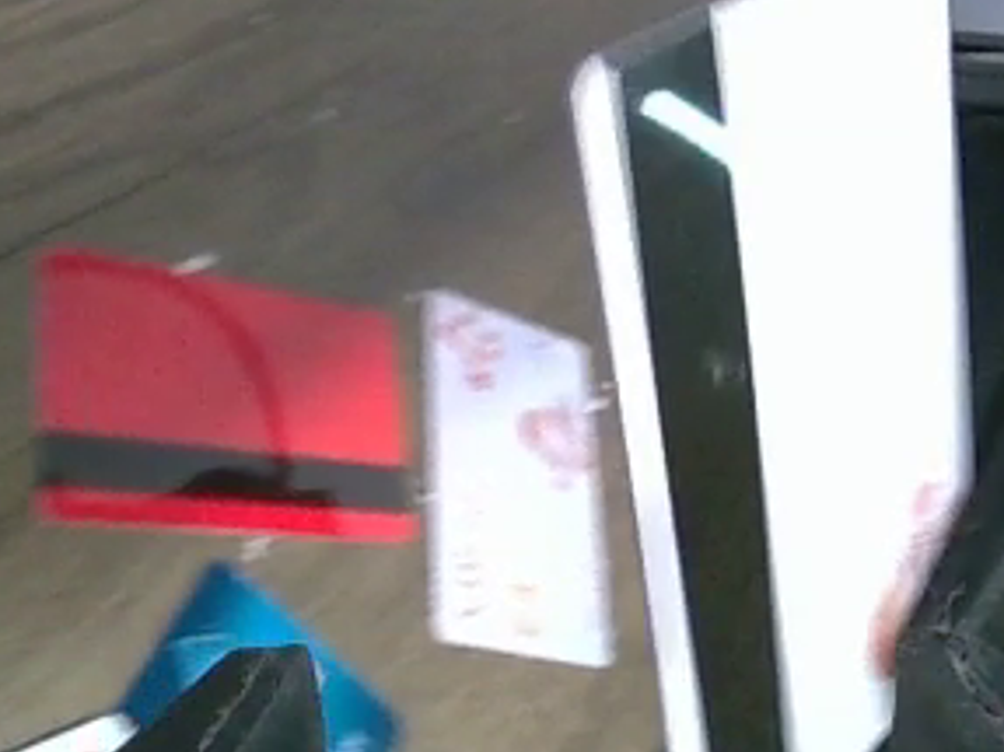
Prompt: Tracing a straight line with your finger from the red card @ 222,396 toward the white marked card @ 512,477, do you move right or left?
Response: right

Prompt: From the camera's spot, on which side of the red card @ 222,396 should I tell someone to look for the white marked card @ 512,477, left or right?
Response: right

